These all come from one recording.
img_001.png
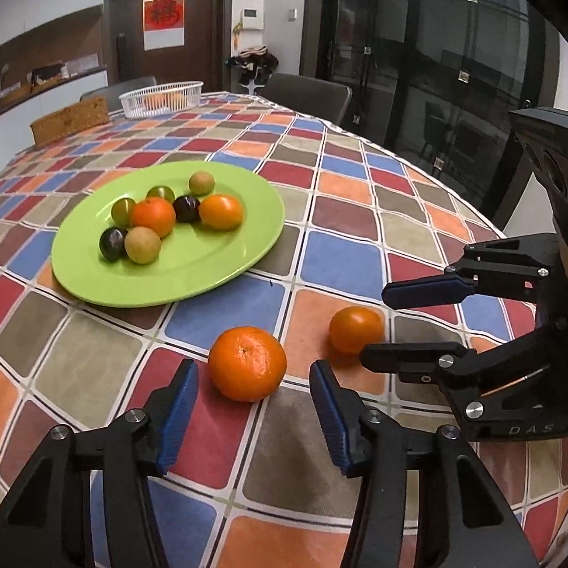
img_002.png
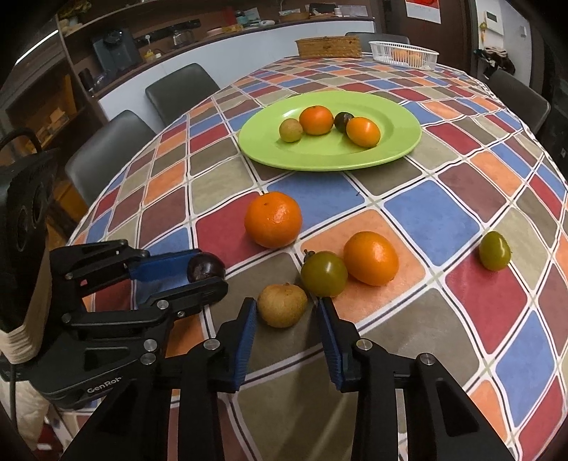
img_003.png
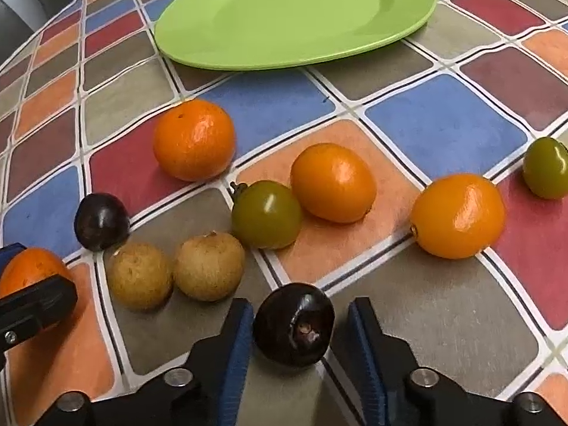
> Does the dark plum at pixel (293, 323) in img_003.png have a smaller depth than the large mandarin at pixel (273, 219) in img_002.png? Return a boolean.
True
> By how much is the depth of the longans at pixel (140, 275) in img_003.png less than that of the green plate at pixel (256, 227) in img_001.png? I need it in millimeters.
90
